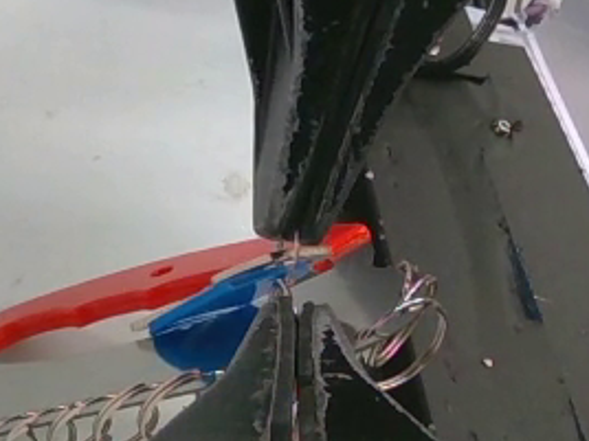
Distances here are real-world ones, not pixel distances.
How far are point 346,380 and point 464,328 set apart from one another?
0.227 meters

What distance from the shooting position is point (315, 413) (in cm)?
9.3

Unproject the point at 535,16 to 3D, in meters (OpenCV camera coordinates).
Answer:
(0.137, -0.116, 0.484)

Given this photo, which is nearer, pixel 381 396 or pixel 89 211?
pixel 381 396

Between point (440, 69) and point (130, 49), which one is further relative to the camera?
point (440, 69)

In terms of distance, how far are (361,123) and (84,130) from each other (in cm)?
19.4

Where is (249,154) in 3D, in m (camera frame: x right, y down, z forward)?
(-0.018, -0.026, 0.341)

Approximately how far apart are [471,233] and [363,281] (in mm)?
58

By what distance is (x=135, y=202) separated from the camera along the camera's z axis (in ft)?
0.998

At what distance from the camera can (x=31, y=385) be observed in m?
0.249

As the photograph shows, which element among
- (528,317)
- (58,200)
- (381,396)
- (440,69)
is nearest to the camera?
(381,396)

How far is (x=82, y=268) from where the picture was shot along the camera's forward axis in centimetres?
28.0

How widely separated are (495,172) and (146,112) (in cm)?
15.6

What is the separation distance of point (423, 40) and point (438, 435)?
0.605 feet

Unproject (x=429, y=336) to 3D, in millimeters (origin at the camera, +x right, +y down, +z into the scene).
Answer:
(50, 43, 314)

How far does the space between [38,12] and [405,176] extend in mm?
165

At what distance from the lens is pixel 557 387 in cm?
31.8

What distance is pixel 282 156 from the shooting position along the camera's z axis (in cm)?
14.9

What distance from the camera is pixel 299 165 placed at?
150 millimetres

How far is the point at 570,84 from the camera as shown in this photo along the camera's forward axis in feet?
1.503

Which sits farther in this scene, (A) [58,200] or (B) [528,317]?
(B) [528,317]

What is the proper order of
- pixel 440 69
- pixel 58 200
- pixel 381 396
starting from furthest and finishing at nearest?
pixel 440 69
pixel 58 200
pixel 381 396

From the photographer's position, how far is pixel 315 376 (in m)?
0.105
